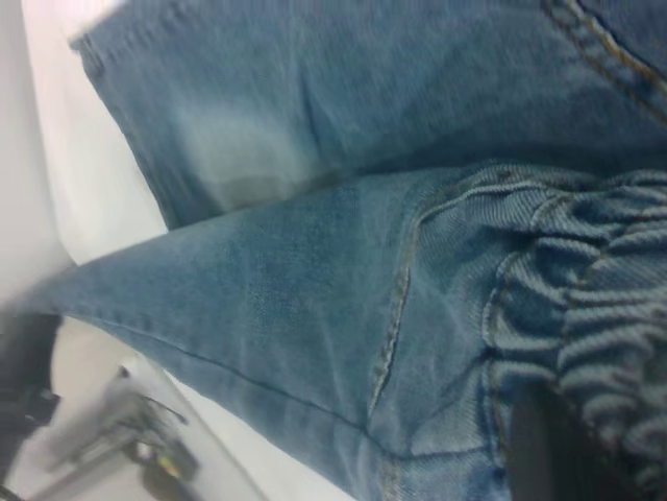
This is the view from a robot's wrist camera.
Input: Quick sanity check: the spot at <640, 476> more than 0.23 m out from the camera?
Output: nope
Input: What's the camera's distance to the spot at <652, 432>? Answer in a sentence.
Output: In camera coordinates, the spot at <652, 432> has a depth of 0.102 m.
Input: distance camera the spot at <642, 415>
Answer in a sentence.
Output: The spot at <642, 415> lies at roughly 0.107 m from the camera.
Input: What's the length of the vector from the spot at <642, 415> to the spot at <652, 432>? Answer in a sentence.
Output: Taking depth into account, the spot at <642, 415> and the spot at <652, 432> are 0.005 m apart.
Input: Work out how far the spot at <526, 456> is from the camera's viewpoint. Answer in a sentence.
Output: Along the camera's viewing axis, the spot at <526, 456> is 0.096 m out.
